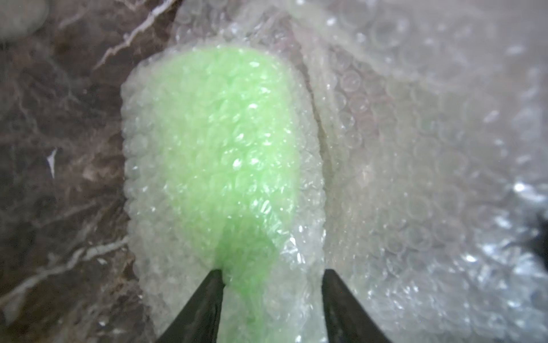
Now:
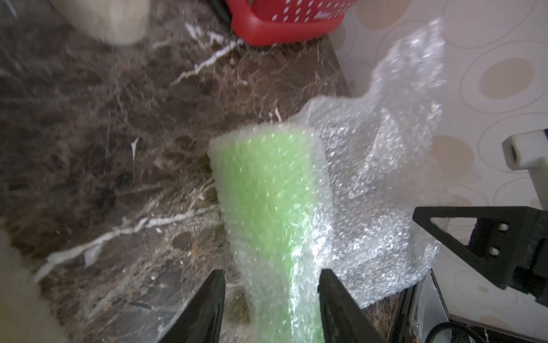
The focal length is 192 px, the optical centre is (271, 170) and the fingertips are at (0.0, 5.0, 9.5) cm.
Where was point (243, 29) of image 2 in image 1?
out of view
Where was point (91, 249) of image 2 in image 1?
[11, 302]
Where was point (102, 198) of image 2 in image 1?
[17, 235]
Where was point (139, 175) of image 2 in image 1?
[64, 196]
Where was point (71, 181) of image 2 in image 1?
out of view
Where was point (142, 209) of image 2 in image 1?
[75, 238]
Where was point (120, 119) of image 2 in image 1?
[28, 131]
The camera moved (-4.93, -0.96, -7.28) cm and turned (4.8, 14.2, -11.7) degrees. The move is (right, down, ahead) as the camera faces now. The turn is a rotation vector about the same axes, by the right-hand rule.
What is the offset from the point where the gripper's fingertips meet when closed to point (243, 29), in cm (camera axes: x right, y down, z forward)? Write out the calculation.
Same point in image 1: out of view, so can't triangulate
Depth by eye ≈ 22.2 cm
Right of the camera ≈ -3.2 cm
Down from the camera ≈ -15.4 cm
From the fingertips = (right, down, depth) - fingertips = (-3.2, -15.4, 22.2) - (0.0, 5.0, 9.5) = (-3.2, -20.4, 12.7) cm
Is that point where the fingertips would close? no
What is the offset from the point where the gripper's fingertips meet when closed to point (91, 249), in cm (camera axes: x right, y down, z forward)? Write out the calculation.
Same point in image 1: (11, 302)
Lens distortion: small
Without the rotation = (11, 302) rotated by (-4.8, -14.2, 11.7) degrees = (-286, 318)
Disparity in x = -286 - 91 = -377 px
Pixels from centre = -286 - 271 = -557 px
Depth = (focal length · move right - pixels from centre · move ahead) / disparity = (192 · (-4.93) - (-557) · (-7.28)) / (-377) = (-946.56 - 4054.96) / (-377) = -5001.52 / (-377) = 13.3 cm
Right of the camera ≈ -12.5 cm
Down from the camera ≈ 5.1 cm
From the fingertips = (right, down, depth) - fingertips = (-12.5, 5.1, 13.3) - (0.0, 5.0, 9.5) = (-12.5, 0.1, 3.8) cm
Is that point where the fingertips would close? no
